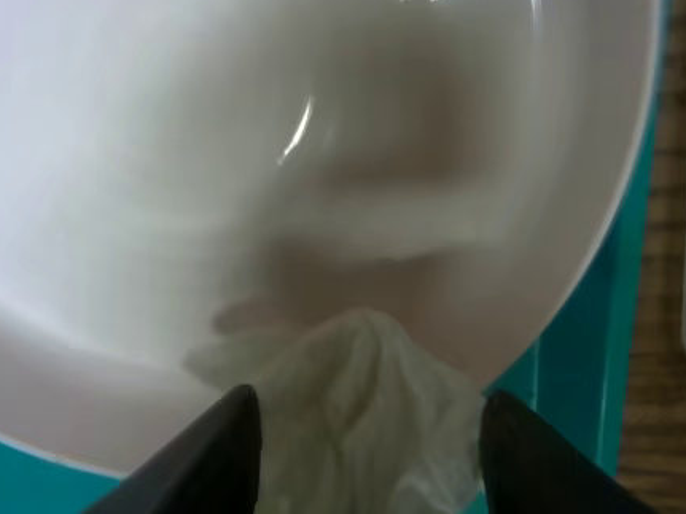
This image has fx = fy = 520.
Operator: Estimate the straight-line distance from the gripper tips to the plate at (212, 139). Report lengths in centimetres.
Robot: 6.8 cm
